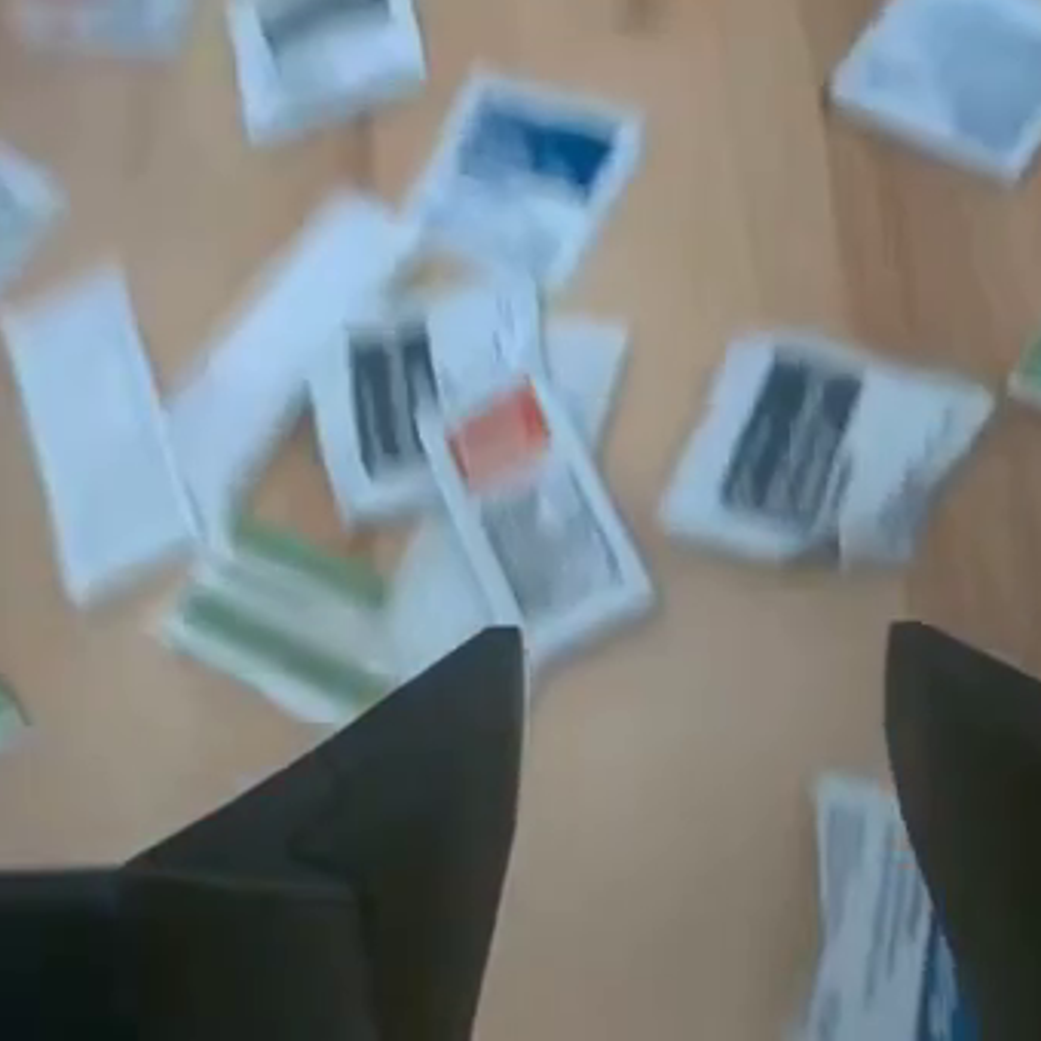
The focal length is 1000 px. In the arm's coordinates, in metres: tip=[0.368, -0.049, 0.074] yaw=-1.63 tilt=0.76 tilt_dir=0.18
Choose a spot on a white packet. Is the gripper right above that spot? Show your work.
White packet: pixel (972, 62)
Going straight down, the gripper lands at: (772, 755)
Offset right in the image: about 0.054 m
Offset up in the image: about 0.152 m
Image right, in the arm's axes = (cos(yaw), sin(yaw)) = (cos(-1.63), sin(-1.63)) = (-0.059, -0.998)
Image up, in the arm's axes = (-sin(yaw), cos(yaw)) = (0.998, -0.059)
Move = offset right * image right + offset up * image up = 0.054 * (-0.059, -0.998) + 0.152 * (0.998, -0.059) = (0.149, -0.063) m
New position = tip + move = (0.368, -0.049) + (0.149, -0.063) = (0.517, -0.112) m
Length of the move = sqrt(0.149^2 + (-0.063)^2) = 0.162 m
Lined up (within 0.02 m)? 0.162 >= 0.02, so no
